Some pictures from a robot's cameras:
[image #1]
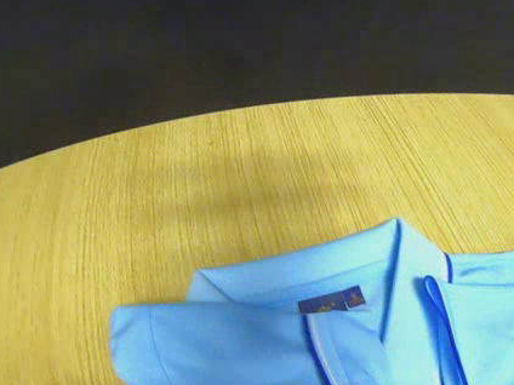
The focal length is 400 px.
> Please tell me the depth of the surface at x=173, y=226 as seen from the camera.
About 293 mm
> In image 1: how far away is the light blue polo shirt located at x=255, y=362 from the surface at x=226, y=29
About 260 mm
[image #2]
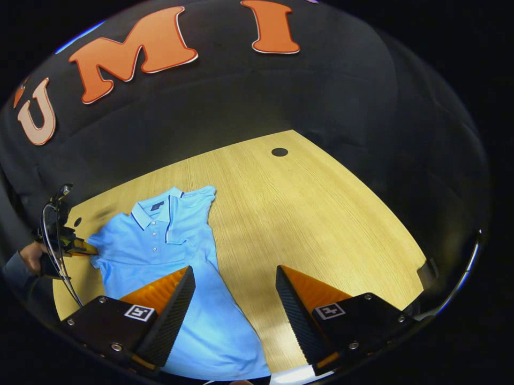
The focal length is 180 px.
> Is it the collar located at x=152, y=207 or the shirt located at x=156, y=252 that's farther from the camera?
The collar
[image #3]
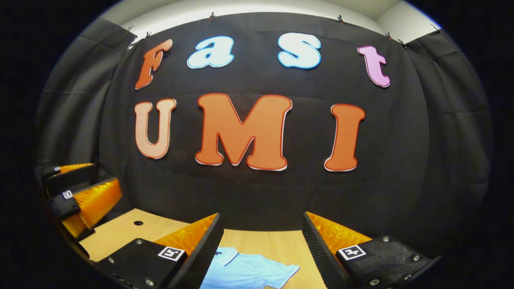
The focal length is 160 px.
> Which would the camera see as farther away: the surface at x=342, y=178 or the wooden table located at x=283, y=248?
The surface at x=342, y=178
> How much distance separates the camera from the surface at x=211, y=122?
About 554 mm
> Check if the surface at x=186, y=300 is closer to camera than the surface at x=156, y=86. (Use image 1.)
Yes
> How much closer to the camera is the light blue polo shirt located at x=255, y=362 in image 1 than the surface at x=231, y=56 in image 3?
350 mm
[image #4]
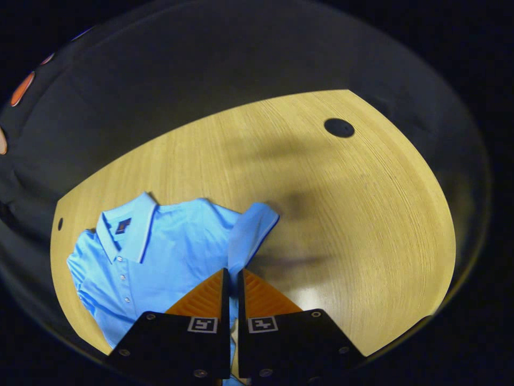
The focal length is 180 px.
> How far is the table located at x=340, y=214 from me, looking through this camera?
About 182 mm
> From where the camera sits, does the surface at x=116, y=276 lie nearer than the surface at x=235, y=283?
No
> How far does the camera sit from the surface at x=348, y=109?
About 269 mm
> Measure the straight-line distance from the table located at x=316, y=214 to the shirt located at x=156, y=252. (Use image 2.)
About 348 mm
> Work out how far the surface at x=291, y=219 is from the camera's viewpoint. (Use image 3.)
About 600 mm
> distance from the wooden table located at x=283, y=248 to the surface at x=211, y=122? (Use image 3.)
About 620 mm
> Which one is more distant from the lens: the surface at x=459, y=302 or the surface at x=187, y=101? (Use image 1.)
The surface at x=187, y=101
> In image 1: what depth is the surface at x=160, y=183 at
About 326 mm
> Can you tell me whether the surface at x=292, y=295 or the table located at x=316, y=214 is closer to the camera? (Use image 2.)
The surface at x=292, y=295
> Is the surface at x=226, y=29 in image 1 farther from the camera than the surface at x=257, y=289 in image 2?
Yes
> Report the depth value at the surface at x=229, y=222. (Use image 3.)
About 611 mm
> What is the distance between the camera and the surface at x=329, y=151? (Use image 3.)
About 550 mm
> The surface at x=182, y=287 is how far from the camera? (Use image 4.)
About 169 mm
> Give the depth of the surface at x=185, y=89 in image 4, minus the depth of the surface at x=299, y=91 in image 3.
-316 mm
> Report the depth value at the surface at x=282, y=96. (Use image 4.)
About 307 mm
